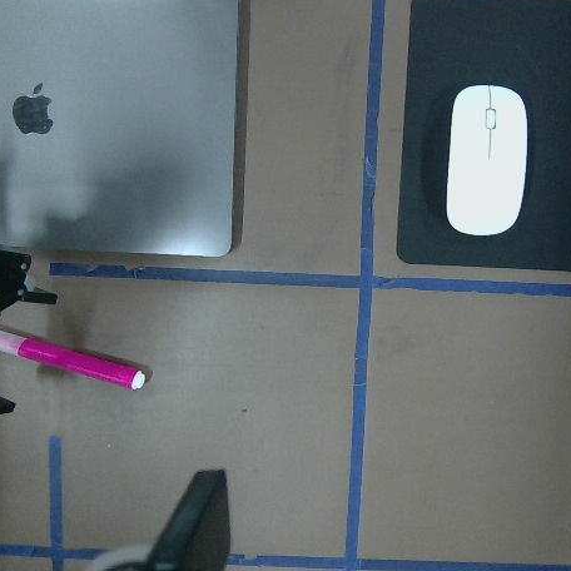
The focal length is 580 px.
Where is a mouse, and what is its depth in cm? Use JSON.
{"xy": [487, 157], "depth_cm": 43.4}
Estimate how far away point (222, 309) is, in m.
0.47
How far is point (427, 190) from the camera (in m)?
0.46
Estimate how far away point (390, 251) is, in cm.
46.3
